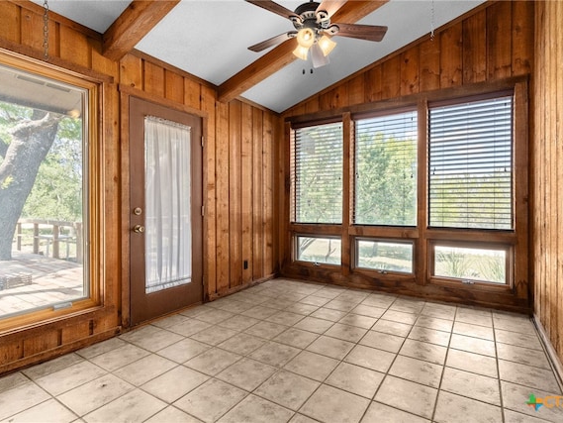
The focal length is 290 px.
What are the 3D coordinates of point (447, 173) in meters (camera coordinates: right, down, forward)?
(2.09, -0.47, 3.52)

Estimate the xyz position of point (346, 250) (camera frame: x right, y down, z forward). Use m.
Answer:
(0.97, 0.57, 4.21)

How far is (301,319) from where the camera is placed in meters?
3.06

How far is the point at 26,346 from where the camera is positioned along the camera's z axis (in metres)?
2.23

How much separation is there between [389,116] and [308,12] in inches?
87.8

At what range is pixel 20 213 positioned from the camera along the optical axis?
225cm

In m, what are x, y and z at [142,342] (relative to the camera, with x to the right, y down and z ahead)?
(-1.23, 1.16, 2.61)

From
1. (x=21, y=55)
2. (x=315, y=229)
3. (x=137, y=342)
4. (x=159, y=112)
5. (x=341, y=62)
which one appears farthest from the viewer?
(x=315, y=229)

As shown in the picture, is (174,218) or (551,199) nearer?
(551,199)

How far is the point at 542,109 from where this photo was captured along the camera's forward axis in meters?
2.56

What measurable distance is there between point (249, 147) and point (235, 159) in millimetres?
378

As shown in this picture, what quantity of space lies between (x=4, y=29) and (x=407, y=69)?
398 cm

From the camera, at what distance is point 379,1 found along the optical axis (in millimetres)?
2441

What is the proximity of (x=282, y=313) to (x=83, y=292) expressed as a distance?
191 cm

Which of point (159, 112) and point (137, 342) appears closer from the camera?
point (137, 342)

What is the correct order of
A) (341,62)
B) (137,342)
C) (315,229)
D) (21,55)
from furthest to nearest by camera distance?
(315,229)
(341,62)
(137,342)
(21,55)

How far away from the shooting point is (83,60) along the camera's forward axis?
2.54 meters

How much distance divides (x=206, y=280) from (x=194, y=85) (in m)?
2.37

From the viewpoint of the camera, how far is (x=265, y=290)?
412 cm

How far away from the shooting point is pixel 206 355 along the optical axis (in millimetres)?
2356

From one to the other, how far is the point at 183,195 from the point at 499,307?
3859mm

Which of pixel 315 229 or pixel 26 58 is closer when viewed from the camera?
pixel 26 58

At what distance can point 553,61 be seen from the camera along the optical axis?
218 centimetres
